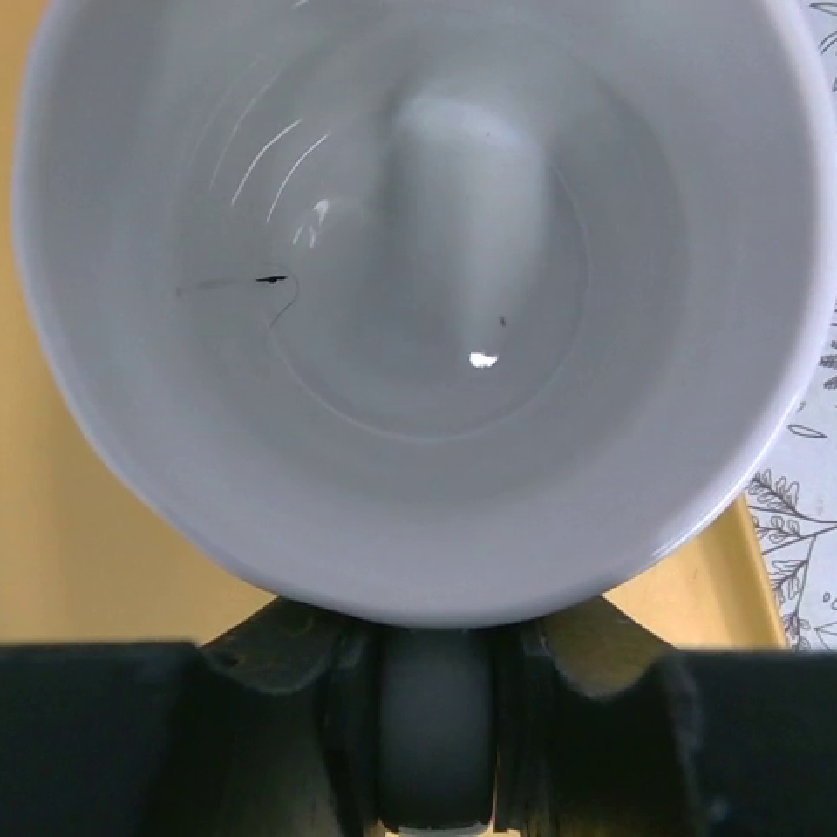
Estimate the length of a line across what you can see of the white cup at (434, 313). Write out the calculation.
True size: about 8.8 cm
Edge pixels: (34, 313), (829, 313)
Size in pixels = 829 - 34 = 795 px
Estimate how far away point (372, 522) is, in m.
0.094
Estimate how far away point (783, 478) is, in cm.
17.5
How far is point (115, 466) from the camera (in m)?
0.084
